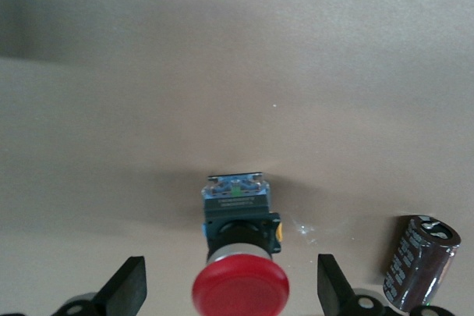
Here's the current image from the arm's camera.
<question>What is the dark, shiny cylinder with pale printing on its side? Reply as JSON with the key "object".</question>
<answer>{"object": "capacitor"}</answer>
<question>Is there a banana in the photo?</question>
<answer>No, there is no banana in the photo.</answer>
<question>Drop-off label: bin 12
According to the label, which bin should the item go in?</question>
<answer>Bin 12</answer>
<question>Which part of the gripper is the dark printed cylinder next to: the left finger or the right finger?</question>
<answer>The right finger</answer>
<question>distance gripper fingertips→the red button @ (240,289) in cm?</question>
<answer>The fingertips are 5.3cm from the red button @ (240,289).</answer>
